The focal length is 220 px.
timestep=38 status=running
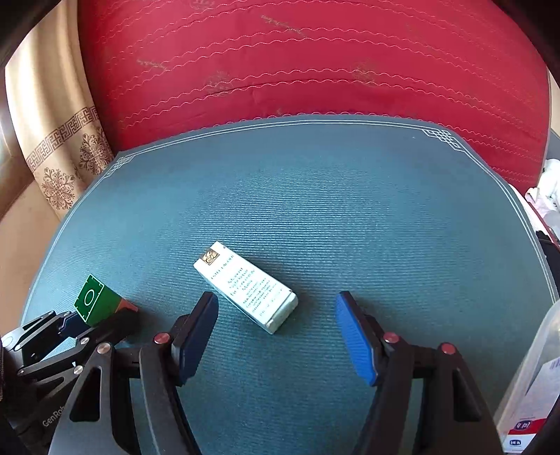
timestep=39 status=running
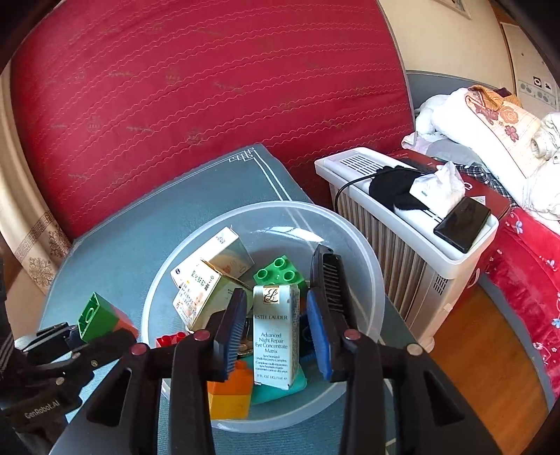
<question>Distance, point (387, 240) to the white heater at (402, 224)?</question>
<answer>Roughly 109 mm</answer>
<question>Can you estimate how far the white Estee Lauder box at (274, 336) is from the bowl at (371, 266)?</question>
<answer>Roughly 87 mm</answer>
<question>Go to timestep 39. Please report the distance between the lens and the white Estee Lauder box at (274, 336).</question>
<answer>Roughly 118 mm</answer>
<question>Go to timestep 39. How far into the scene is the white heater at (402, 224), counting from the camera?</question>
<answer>Roughly 351 mm</answer>
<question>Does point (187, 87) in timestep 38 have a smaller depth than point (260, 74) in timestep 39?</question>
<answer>Yes</answer>
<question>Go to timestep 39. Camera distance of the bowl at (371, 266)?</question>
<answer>Roughly 150 mm</answer>
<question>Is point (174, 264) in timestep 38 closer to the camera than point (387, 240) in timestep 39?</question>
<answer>Yes</answer>
